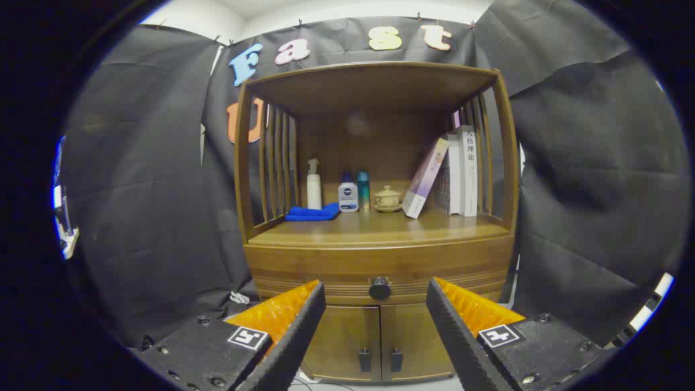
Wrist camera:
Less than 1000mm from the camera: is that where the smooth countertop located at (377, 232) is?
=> Yep
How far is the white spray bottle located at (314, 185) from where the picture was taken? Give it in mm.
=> 676mm
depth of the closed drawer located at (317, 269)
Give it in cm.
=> 37.5cm
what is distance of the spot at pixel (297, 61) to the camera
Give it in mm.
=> 1014mm
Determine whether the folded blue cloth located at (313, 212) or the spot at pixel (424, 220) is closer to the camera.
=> The spot at pixel (424, 220)
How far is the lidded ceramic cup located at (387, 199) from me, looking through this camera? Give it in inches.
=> 24.4in
